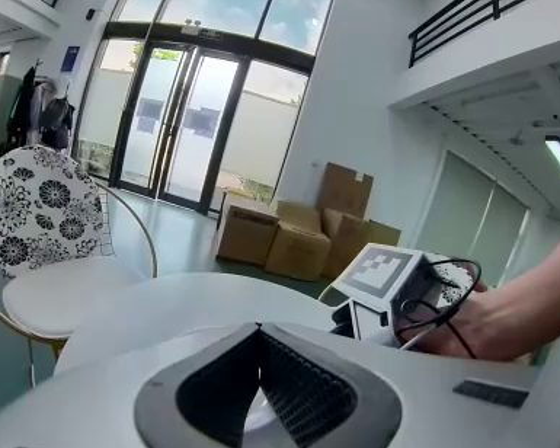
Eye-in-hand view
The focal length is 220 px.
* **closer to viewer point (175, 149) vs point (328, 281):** point (328, 281)
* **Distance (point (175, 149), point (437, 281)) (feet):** 11.0
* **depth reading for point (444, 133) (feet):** 9.3
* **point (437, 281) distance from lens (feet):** 0.5
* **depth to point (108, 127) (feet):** 8.6
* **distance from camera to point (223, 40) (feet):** 8.2
